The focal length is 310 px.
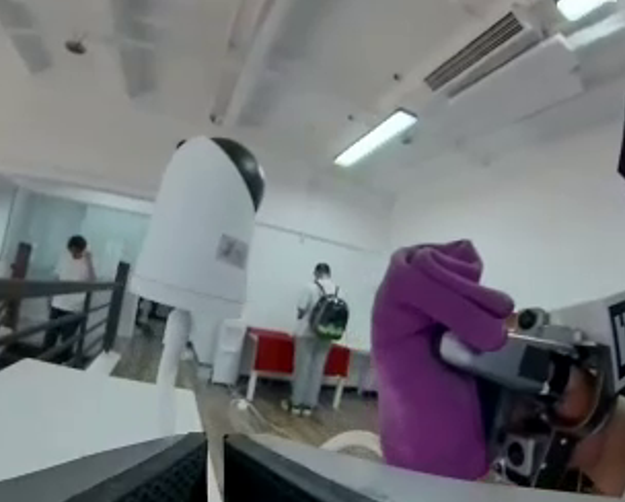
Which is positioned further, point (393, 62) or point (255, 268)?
point (255, 268)

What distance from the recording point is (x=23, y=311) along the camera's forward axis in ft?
9.939

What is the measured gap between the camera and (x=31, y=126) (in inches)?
123.72

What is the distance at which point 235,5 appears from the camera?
2.311 meters

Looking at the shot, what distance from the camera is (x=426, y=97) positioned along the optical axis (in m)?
2.921

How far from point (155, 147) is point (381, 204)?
356.6cm

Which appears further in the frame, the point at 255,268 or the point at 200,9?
the point at 255,268

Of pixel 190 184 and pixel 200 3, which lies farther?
pixel 200 3

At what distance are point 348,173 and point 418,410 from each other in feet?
16.408

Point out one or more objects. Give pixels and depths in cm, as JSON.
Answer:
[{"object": "cloth", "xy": [432, 363], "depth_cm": 19.1}]

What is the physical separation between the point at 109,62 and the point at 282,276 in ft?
12.157

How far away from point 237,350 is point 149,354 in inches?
62.09

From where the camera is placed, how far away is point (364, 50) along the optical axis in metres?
2.856

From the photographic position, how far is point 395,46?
8.971 ft

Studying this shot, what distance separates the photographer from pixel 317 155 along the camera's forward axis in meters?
4.802

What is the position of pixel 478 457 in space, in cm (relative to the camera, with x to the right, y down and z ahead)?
(11.3, 12.4, 17.4)

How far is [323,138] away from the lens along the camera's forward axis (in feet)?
14.876

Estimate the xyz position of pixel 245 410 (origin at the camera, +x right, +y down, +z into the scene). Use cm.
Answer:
(-60.9, 161.5, 285.8)
